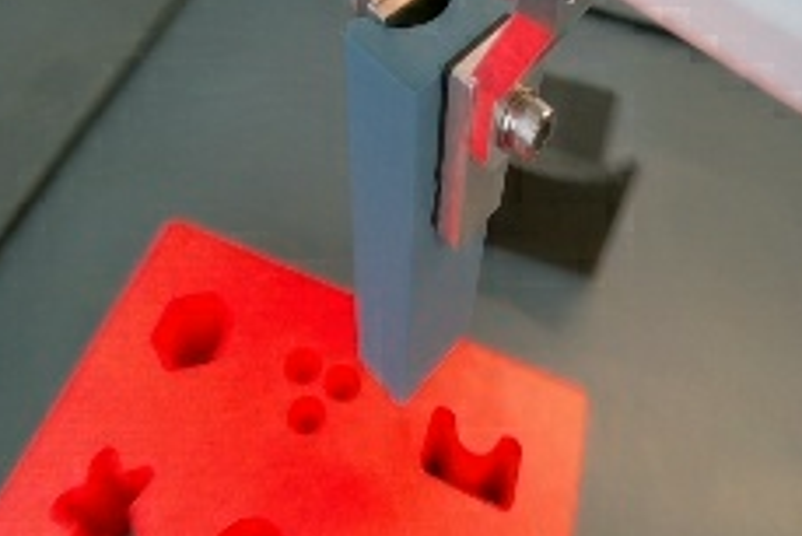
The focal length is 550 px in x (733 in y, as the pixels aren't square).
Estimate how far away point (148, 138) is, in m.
0.40
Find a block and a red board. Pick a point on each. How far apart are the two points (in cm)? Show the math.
Block: pixel (418, 296), depth ≈ 15.6 cm
Red board: pixel (225, 422), depth ≈ 24.5 cm
Offset in the image plane ≈ 9.4 cm
Depth offset = 24.5 - 15.6 = 8.9 cm
Distance = √(offset in the image plane² + depth offset²) = √(9.4² + 8.9²) = 12.9 cm
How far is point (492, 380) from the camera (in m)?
0.26
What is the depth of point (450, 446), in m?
0.26
